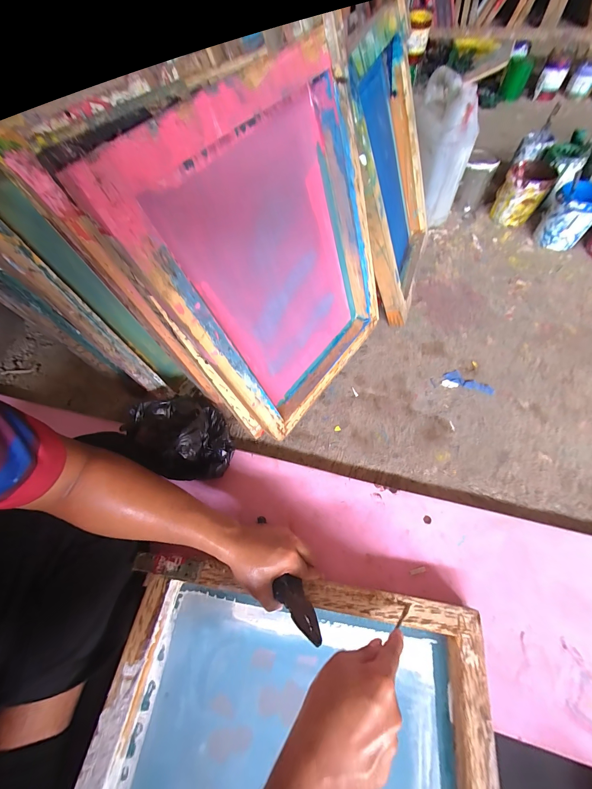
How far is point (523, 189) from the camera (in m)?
0.824
